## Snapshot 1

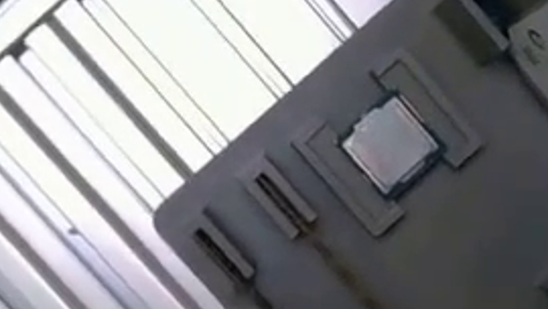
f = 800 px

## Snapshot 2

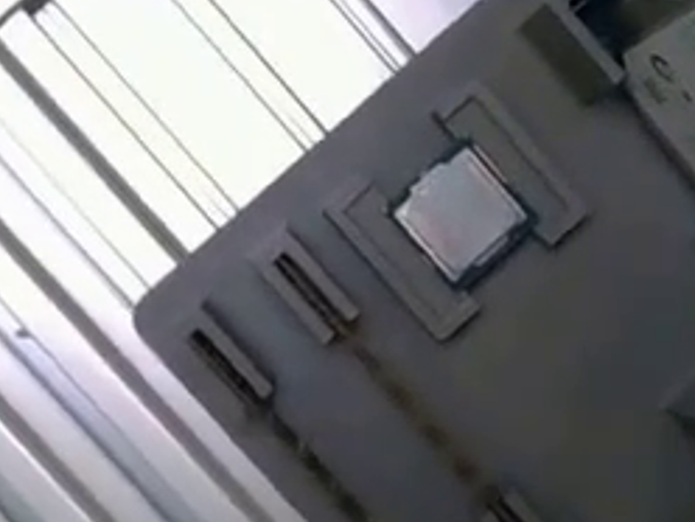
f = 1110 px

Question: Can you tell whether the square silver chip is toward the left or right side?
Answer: Right

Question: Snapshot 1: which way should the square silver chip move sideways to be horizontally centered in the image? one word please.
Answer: Left

